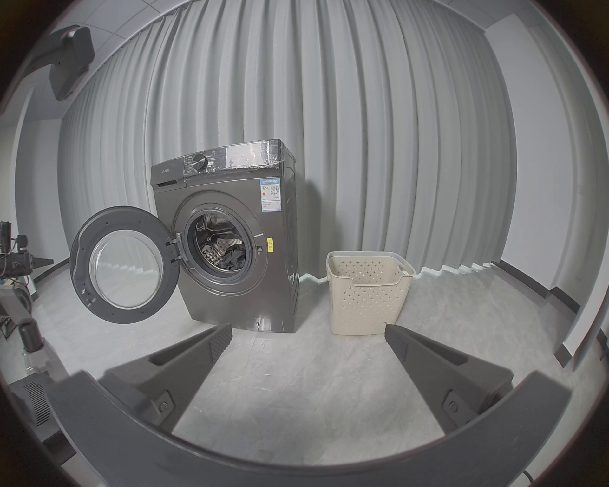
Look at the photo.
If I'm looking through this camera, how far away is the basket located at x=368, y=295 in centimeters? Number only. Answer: 64.2
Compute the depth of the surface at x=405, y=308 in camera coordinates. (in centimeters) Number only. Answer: 87.4
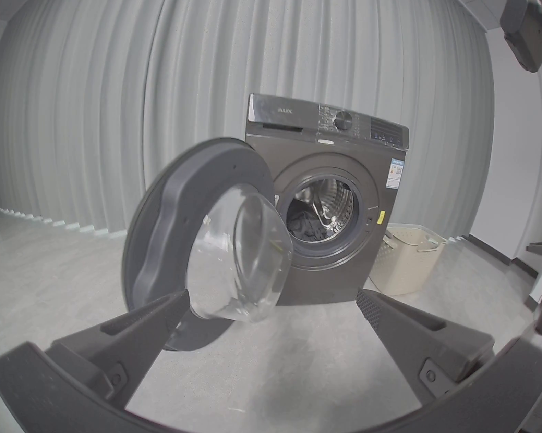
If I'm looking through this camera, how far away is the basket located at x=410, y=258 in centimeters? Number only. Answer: 76.0
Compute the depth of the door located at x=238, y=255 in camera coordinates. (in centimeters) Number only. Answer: 27.2
